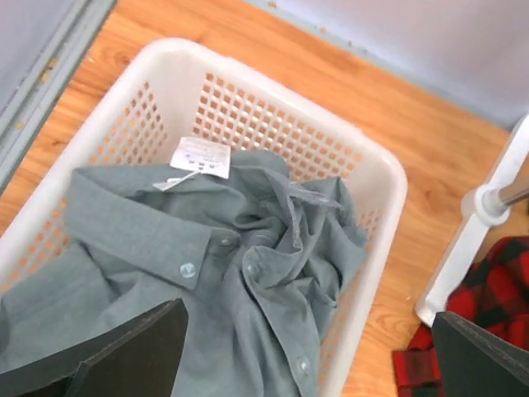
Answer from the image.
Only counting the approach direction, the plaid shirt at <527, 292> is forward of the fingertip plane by 18 cm.
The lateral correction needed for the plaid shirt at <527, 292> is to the right.
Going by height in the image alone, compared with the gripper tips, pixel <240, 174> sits higher.
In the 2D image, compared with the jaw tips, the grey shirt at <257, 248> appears higher.
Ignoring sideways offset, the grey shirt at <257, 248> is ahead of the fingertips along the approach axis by 12 cm.
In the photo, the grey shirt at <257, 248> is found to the left of the gripper.
